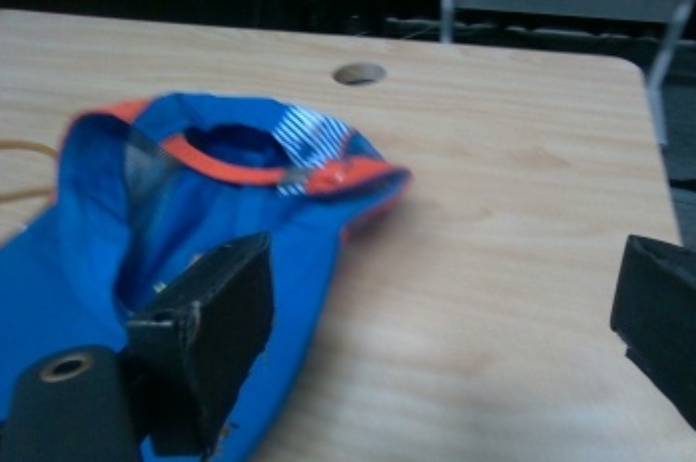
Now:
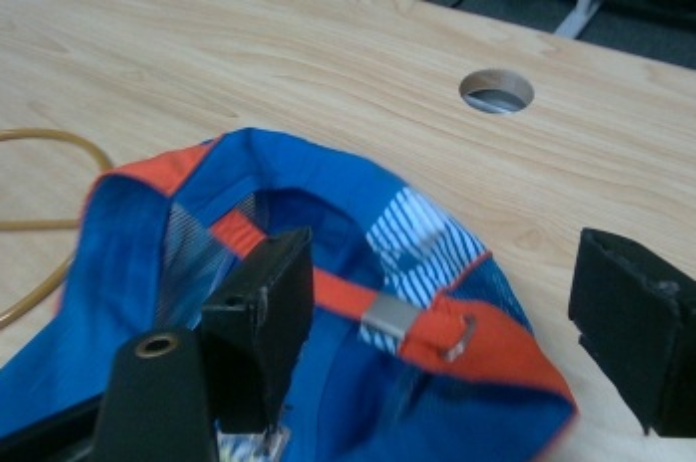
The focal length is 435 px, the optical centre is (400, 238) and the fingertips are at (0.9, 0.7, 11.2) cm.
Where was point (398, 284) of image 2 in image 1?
[301, 166]
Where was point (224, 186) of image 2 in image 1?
[168, 120]
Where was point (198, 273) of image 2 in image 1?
[156, 196]
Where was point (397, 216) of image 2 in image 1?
[294, 120]
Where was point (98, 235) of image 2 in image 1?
[75, 162]
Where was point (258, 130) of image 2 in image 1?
[185, 95]
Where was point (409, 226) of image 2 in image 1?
[303, 124]
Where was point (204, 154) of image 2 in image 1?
[150, 103]
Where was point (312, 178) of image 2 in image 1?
[230, 116]
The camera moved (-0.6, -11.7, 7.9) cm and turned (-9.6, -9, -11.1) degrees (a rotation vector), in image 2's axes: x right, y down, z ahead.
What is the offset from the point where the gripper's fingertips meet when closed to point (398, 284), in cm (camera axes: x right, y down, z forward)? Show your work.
Match in image 1: (301, 166)
Lens distortion: small
With the camera's turn undone = (301, 166) rotated by (9.6, 9, 11.1) degrees = (391, 79)
Shift in y = 79 - 284 = -205 px
Pixels from centre = 79 - 238 = -159 px
Depth = (focal length × move down - pixels from centre × move ahead) / shift = (435 × (-11.7) - (-159) × 7.9) / (-205) = (-5089.5 - (-1256.1)) / (-205) = -3833.4 / (-205) = 18.7 cm
Right of the camera = (x - centre x) × depth / focal length = (398 - 400) × 18.7 / 435 = -0.1 cm
Down from the camera = (y - centre y) × depth / focal length = (284 - 238) × 18.7 / 435 = 2.0 cm
Offset = (right, down, depth) - fingertips = (-0.1, 2.0, 18.7) - (0.9, 0.7, 11.2) = (-1.0, 1.3, 7.5) cm
If I closed now, would that point be between the fingertips? no
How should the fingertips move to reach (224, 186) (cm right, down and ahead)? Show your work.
Match in image 1: (168, 120)
Lens distortion: small
With the camera's turn undone = (168, 120) rotated by (9.6, 9, 11.1) degrees = (270, 11)
Shift in y = 11 - 186 = -175 px
Pixels from centre = 11 - 238 = -227 px
Depth = (focal length × move down - pixels from centre × move ahead) / shift = (435 × (-11.7) - (-227) × 7.9) / (-175) = (-5089.5 - (-1793.3)) / (-175) = -3296.2 / (-175) = 18.8 cm
Right of the camera = (x - centre x) × depth / focal length = (224 - 400) × 18.8 / 435 = -7.6 cm
Down from the camera = (y - centre y) × depth / focal length = (186 - 238) × 18.8 / 435 = -2.2 cm
Offset = (right, down, depth) - fingertips = (-7.6, -2.2, 18.8) - (0.9, 0.7, 11.2) = (-8.5, -2.9, 7.6) cm
If I closed now, would that point be between the fingertips? no
